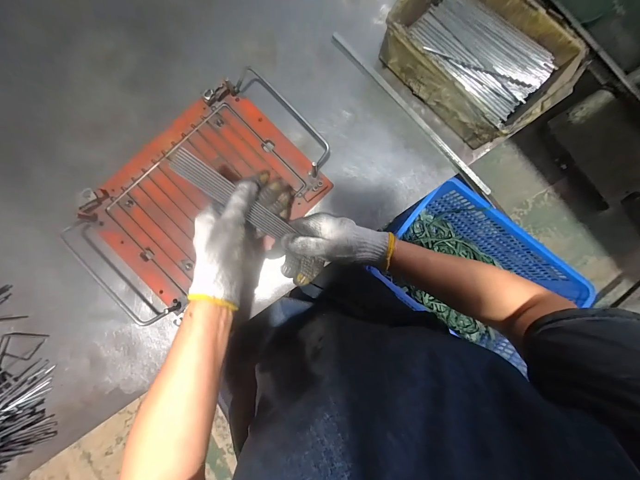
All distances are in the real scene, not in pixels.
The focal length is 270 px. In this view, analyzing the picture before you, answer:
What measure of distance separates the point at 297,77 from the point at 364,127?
5.36 inches

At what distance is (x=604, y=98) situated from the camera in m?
1.108

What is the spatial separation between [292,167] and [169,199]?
0.636ft

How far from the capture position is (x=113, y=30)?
0.437 metres

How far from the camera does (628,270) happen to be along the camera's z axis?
1.086 metres

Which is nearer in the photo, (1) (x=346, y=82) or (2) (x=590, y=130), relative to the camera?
(1) (x=346, y=82)

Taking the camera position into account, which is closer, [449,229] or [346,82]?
[346,82]

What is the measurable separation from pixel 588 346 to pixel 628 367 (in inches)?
1.08

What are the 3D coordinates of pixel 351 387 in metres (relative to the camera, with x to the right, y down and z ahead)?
(0.028, 0.132, 0.241)

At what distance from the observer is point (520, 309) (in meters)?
0.308

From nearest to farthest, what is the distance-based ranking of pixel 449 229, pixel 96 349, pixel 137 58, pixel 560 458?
pixel 560 458
pixel 96 349
pixel 137 58
pixel 449 229

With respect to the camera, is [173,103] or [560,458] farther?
[173,103]

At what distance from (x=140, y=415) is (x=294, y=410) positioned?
0.151 meters

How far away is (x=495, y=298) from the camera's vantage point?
12.38 inches

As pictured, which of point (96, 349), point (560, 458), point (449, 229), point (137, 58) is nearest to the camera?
point (560, 458)

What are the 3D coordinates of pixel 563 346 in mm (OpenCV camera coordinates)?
(209, 91, 233)

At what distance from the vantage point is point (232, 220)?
0.976ft

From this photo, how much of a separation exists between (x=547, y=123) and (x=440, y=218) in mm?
599

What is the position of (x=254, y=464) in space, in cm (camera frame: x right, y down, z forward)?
(-5.4, 18.5, 22.4)

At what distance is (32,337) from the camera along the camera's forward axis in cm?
40.2

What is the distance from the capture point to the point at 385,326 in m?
0.306

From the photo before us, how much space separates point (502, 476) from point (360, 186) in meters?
0.360

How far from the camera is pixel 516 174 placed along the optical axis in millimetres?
1162
